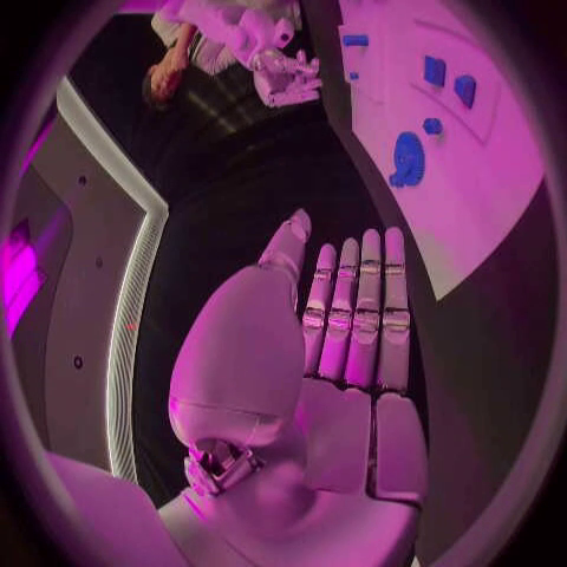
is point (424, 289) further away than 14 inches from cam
No
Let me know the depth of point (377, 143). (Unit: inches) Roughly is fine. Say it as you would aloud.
Nine inches
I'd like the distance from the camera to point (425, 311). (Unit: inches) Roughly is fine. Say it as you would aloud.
Eight inches
